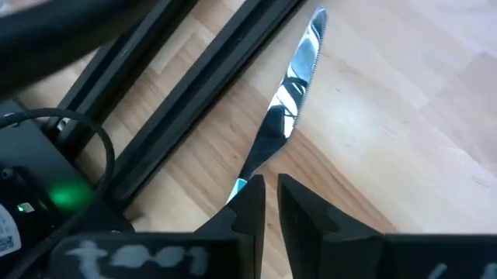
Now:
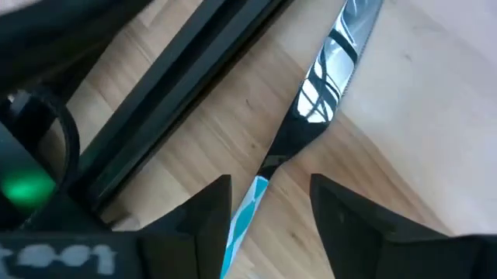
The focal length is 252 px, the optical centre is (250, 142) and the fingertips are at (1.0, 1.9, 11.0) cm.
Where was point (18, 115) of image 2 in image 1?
[65, 139]
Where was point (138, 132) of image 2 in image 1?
[151, 149]
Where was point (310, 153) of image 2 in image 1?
[276, 159]
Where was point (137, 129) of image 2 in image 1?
[152, 146]
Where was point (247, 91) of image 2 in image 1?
[230, 117]
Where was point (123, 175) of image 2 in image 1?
[138, 184]
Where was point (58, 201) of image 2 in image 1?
[97, 204]
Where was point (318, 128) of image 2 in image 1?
[281, 141]
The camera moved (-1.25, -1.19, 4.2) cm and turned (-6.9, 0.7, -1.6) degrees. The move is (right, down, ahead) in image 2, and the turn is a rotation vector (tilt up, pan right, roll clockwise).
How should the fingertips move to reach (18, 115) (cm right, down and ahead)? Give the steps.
Match in image 1: (65, 139)
Lens distortion: small
Corrected for the turn = (65, 139) rotated by (6.9, -0.7, 1.6) degrees = (59, 103)
Disparity in x = 59 − 18 = 41 px
Pixels from centre = 59 − 250 = -191 px
Depth = (focal length × move right − pixels from centre × move ahead) / disparity = (252 × (-1.25) − (-191) × 4.2) / 41 = (-315 − (-802.2)) / 41 = 487.2 / 41 = 11.9 cm
Right of the camera = (x − centre x) × depth / focal length = (18 − 250) × 11.9 / 252 = -11.0 cm
Down from the camera = (y − centre y) × depth / focal length = (115 − 142) × 11.9 / 252 = -1.3 cm
From the fingertips = (right, down, depth) − fingertips = (-11.0, -1.3, 11.9) − (1.0, 1.9, 11.0) = (-12.0, -3.2, 0.9) cm
Between the fingers? no
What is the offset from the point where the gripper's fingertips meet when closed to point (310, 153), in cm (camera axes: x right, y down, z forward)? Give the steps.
Match in image 1: (276, 159)
Lens distortion: small
Corrected for the turn = (276, 159) rotated by (6.9, -0.7, 1.6) degrees = (273, 129)
Disparity in x = 273 − 310 = -37 px
Pixels from centre = 273 − 250 = 23 px
Depth = (focal length × move right − pixels from centre × move ahead) / disparity = (252 × (-1.25) − 23 × 4.2) / (-37) = (-315 − 96.6) / (-37) = -411.6 / (-37) = 11.1 cm
Right of the camera = (x − centre x) × depth / focal length = (310 − 250) × 11.1 / 252 = 2.6 cm
Down from the camera = (y − centre y) × depth / focal length = (153 − 142) × 11.1 / 252 = 0.5 cm
From the fingertips = (right, down, depth) − fingertips = (2.6, 0.5, 11.1) − (1.0, 1.9, 11.0) = (1.6, -1.4, 0.1) cm
Between the fingers? maybe
